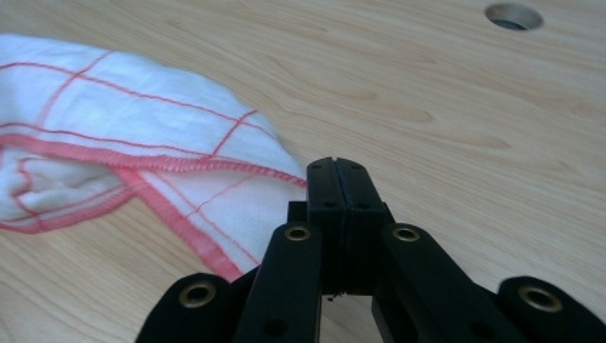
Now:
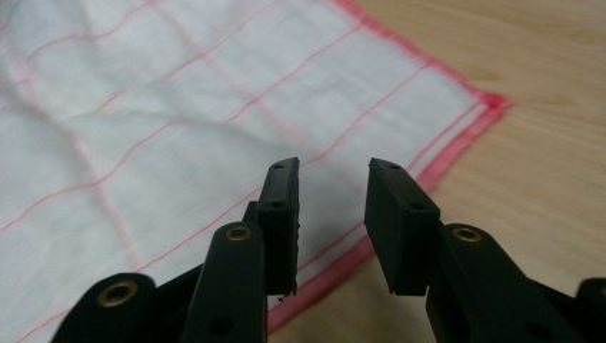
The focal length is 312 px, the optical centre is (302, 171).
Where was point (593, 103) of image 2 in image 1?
[592, 171]
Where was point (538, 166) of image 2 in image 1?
[544, 226]
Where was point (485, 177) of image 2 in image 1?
[498, 235]
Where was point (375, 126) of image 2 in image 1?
[402, 187]
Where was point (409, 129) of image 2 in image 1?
[432, 190]
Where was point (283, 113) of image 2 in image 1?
hidden
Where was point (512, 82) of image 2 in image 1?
[520, 149]
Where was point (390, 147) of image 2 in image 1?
[416, 206]
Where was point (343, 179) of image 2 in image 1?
hidden
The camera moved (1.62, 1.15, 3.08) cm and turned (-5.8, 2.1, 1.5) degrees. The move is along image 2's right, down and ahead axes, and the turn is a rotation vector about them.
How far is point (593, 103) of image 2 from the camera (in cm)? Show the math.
In image 1: (592, 171)
Lens distortion: small
With the camera's turn undone = (592, 171) rotated by (5.8, -2.1, -1.5) degrees = (573, 133)
Parallax in y = 133 - 103 = 30 px
Pixels from centre = 133 - 171 = -38 px
Depth = (focal length · move down - pixels from centre · move ahead) / parallax = (312 · 1.15 - (-38) · 3.08) / 30 = (358.8 - (-117.04)) / 30 = 475.84 / 30 = 15.9 cm
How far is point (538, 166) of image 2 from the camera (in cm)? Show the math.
In image 1: (544, 226)
Lens distortion: small
With the camera's turn undone = (544, 226) rotated by (5.8, -2.1, -1.5) degrees = (524, 187)
Parallax in y = 187 - 166 = 21 px
Pixels from centre = 187 - 171 = 16 px
Depth = (focal length · move down - pixels from centre · move ahead) / parallax = (312 · 1.15 - 16 · 3.08) / 21 = (358.8 - 49.28) / 21 = 309.52 / 21 = 14.7 cm
